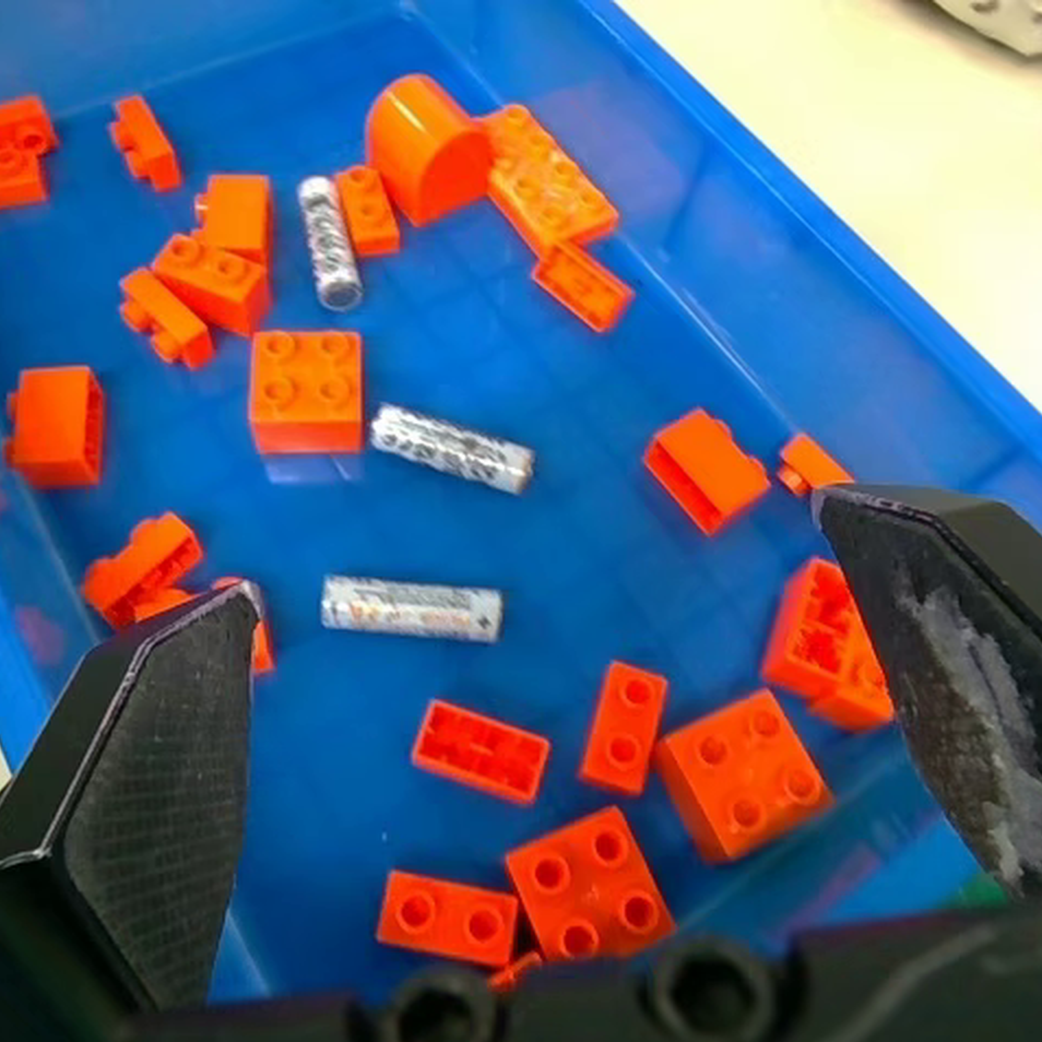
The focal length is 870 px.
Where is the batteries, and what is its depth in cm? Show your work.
Position in the image: (451, 444)
Edges: (372, 423), (530, 474)
Apparent span = √((530 − 372)² + (474 − 423)²) = 166 px
Real span ≈ 4.4 cm
Depth = focal length × real span ÷ apparent span = 870 × 4.4 ÷ 166 = 23.1 cm
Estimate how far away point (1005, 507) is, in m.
0.08
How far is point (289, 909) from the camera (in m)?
0.18
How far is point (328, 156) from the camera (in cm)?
28.5
